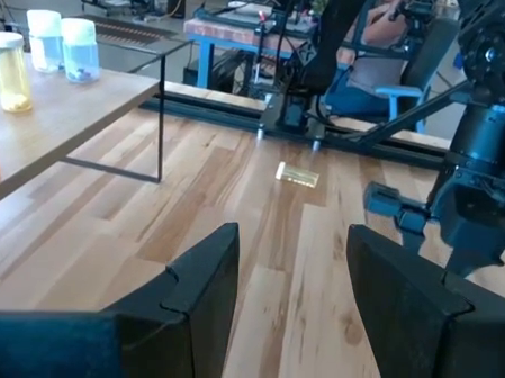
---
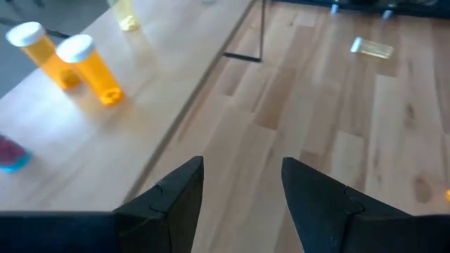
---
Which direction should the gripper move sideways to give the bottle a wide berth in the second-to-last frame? right
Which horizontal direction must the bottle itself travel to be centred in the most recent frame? right
